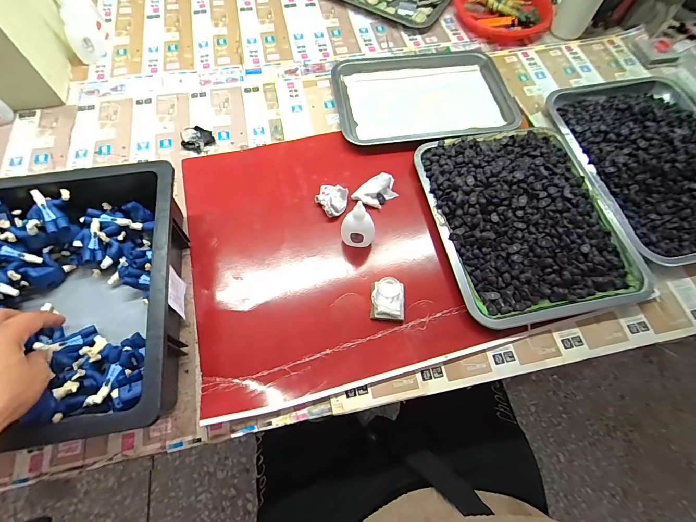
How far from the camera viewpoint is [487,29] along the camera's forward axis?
676 millimetres

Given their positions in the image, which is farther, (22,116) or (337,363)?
(22,116)

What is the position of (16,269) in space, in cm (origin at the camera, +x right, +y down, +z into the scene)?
(-40.6, 1.1, 40.8)

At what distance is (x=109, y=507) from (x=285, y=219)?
3.362 feet

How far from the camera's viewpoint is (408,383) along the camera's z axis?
1.337ft

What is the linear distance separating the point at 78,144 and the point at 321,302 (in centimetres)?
49.3

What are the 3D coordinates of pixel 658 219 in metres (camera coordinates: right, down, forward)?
(0.443, -0.060, 0.475)

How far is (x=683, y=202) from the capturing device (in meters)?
0.466

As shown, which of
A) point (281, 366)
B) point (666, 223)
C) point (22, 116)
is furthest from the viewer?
point (22, 116)

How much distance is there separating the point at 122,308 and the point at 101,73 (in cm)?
48.4

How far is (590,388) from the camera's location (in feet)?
3.483

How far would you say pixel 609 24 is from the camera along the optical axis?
2.213ft

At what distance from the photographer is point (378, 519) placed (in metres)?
0.390

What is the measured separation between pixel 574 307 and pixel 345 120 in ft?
1.465

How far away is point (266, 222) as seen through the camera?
50.0 cm

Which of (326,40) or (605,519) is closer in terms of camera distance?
(326,40)

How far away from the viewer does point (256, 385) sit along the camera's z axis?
38.9cm

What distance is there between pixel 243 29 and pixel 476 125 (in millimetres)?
511

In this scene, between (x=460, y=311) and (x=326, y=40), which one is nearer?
(x=460, y=311)

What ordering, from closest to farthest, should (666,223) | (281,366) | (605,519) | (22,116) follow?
(281,366) < (666,223) < (22,116) < (605,519)

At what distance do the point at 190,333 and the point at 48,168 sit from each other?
37.9 centimetres

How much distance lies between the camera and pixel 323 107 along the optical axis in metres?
0.604

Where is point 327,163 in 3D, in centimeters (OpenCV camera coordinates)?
(-3.4, -16.1, 55.0)
